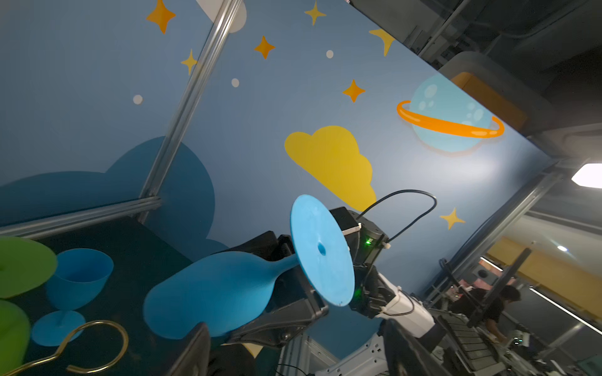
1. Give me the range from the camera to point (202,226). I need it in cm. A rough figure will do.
81 centimeters
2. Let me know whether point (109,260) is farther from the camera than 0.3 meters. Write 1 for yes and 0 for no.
1
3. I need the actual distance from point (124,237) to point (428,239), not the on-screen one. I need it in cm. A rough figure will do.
100 centimeters
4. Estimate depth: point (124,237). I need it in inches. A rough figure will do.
27 inches
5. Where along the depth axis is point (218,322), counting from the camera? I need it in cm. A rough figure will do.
16 centimeters
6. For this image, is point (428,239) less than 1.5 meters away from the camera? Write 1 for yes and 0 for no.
1
